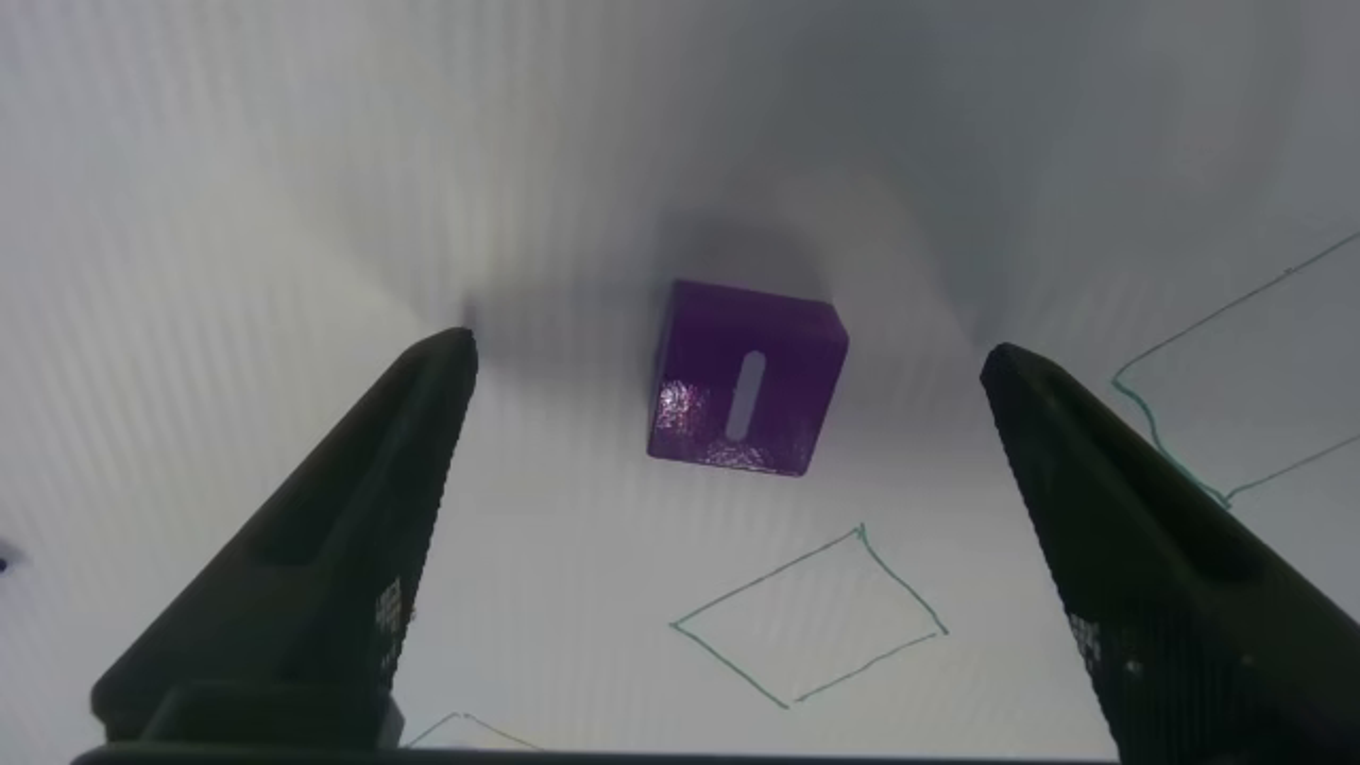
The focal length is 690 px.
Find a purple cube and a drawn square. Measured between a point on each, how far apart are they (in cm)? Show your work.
Purple cube: pixel (753, 343), depth: about 11.4 cm
Drawn square: pixel (829, 615), depth: about 16.9 cm
Offset across the image: about 6.8 cm
Depth offset = 16.9 - 11.4 = 5.5 cm
Distance = sqrt(offset across the image^2 + depth offset^2) = sqrt(6.8^2 + 5.5^2) = 8.7 cm
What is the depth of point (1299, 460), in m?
0.145
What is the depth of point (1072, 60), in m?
0.107
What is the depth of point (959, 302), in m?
0.127
